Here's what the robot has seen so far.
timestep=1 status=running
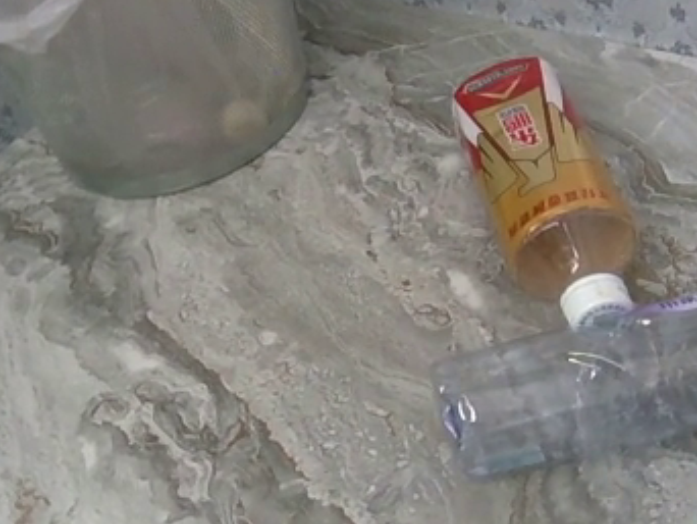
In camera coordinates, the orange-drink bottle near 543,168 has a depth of 41.2 centimeters.
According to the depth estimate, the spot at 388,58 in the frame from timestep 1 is 63.6 centimeters from the camera.
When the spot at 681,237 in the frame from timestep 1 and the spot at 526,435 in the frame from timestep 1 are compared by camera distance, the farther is the spot at 681,237 in the frame from timestep 1.
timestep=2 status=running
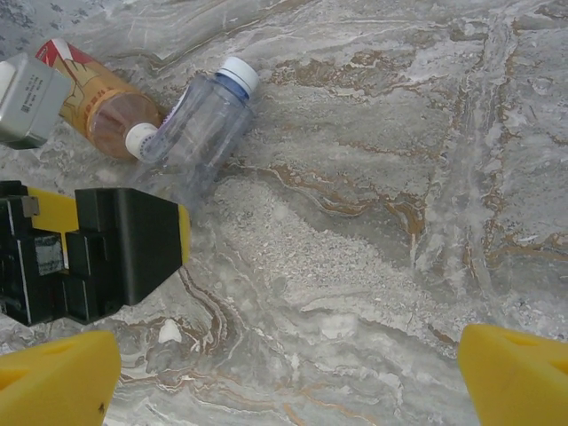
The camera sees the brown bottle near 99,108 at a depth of 28.5 centimeters.
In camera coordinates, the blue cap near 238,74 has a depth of 27.2 centimeters.
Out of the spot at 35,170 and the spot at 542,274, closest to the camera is the spot at 542,274.
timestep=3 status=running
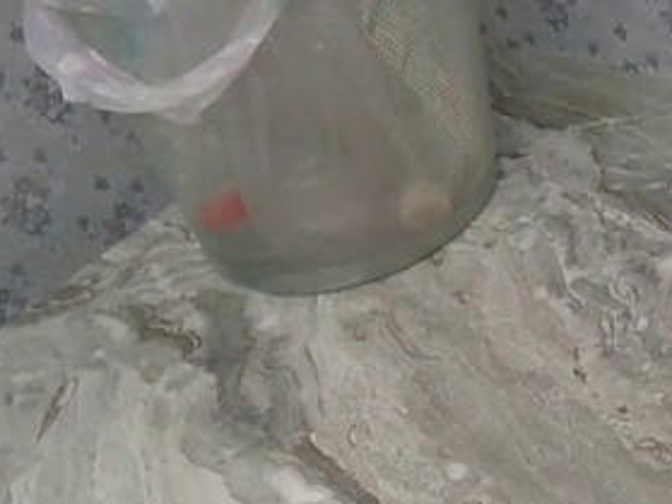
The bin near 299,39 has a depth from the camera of 46.3 centimeters.
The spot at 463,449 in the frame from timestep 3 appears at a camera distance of 45.1 centimeters.
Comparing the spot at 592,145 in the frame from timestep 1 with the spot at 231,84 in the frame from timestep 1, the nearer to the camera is the spot at 592,145 in the frame from timestep 1.
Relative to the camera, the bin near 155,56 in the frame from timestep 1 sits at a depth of 48.5 centimeters.
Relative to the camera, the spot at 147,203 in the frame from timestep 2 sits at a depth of 17.2 centimeters.
